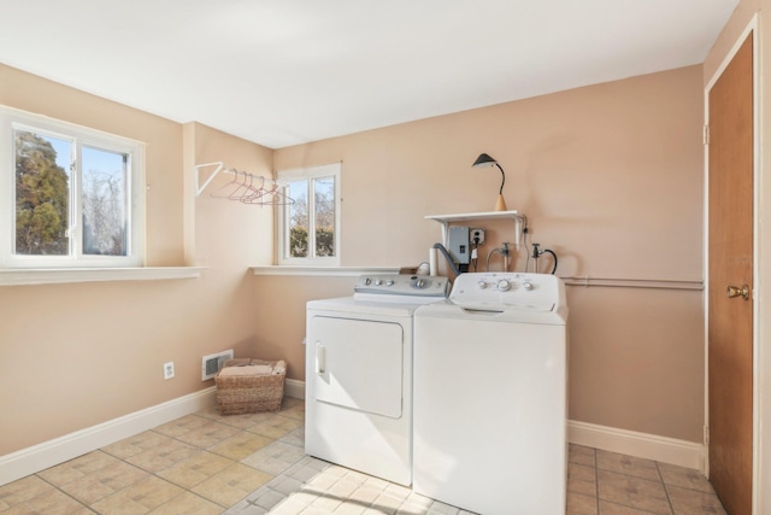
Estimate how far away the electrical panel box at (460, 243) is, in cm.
256.4
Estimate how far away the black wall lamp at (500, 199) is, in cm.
240.8
